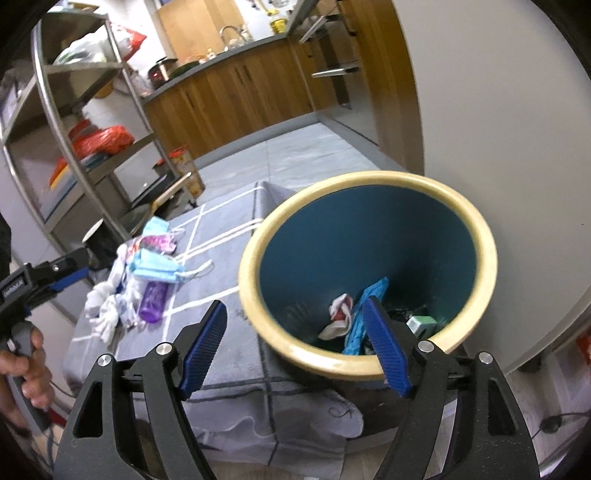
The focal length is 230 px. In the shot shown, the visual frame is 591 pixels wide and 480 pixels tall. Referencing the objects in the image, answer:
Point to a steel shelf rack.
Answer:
[55, 122]

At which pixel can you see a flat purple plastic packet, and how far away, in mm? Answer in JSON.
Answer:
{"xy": [151, 301], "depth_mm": 261}

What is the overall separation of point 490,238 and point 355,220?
0.654 feet

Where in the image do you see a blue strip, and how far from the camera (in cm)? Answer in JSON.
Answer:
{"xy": [356, 330], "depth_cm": 34.7}

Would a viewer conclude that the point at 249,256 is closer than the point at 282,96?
Yes

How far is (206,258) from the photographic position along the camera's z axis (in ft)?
1.085

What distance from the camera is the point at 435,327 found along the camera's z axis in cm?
27.8

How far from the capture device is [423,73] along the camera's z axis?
191mm

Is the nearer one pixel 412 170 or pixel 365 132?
pixel 412 170

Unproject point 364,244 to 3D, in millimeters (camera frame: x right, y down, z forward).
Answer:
(108, 1, 352)

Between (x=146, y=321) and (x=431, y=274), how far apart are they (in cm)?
42.1

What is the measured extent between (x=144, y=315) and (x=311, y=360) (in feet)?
0.806

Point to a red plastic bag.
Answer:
(105, 138)

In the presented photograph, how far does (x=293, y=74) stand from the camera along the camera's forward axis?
133.3 centimetres

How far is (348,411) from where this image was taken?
8.10 inches

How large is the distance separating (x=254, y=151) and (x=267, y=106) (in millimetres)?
394

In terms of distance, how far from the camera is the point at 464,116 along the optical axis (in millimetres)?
167

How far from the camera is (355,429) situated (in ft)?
0.683

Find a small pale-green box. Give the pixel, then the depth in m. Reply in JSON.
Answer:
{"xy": [421, 324], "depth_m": 0.250}

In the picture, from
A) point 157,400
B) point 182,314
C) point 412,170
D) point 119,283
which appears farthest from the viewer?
point 412,170

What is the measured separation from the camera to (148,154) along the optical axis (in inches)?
49.32

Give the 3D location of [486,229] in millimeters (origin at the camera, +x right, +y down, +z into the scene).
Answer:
(180, -14, 160)

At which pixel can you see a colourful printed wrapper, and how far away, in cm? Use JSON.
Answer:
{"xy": [160, 243], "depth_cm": 37.3}
